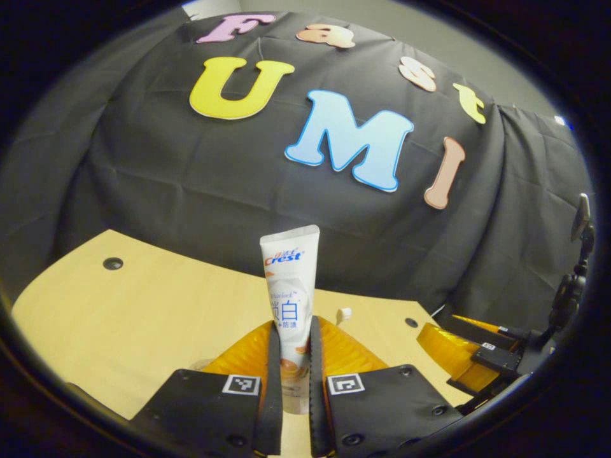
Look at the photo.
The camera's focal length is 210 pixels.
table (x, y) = x=153, y=305
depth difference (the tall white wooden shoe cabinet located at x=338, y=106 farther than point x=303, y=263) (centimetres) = no tall white wooden shoe cabinet in this image
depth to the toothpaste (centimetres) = 11
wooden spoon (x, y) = can't see any wooden spoon
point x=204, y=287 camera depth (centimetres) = 47
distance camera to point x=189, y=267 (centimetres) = 52
